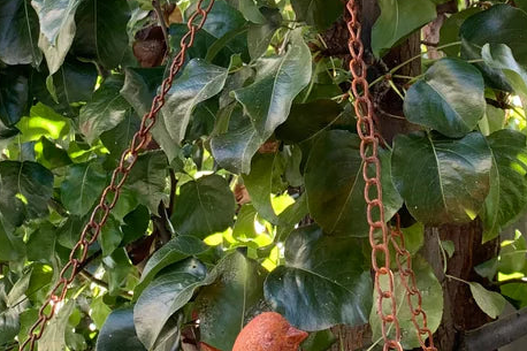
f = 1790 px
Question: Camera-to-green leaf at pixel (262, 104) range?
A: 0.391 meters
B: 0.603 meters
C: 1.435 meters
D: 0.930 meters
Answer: D

